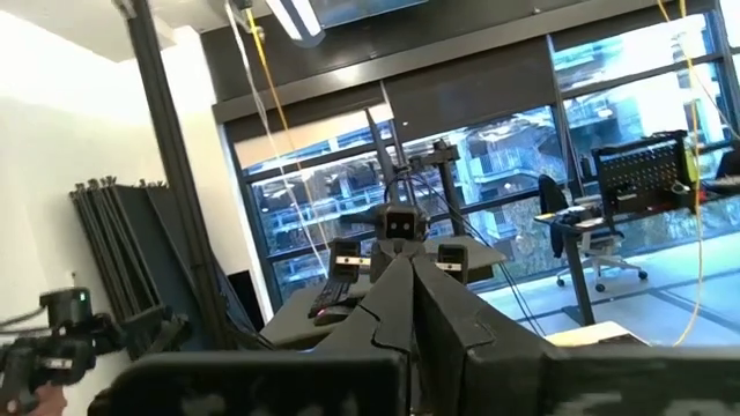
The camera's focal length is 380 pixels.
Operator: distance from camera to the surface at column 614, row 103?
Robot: Roughly 341 cm.
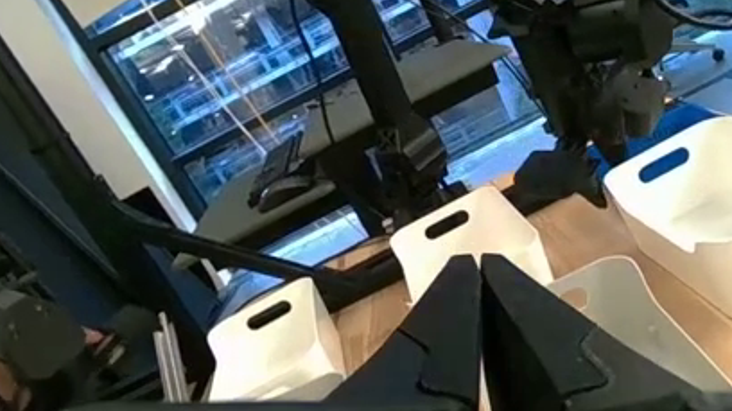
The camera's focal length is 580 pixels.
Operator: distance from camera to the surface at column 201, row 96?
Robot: Roughly 360 cm.
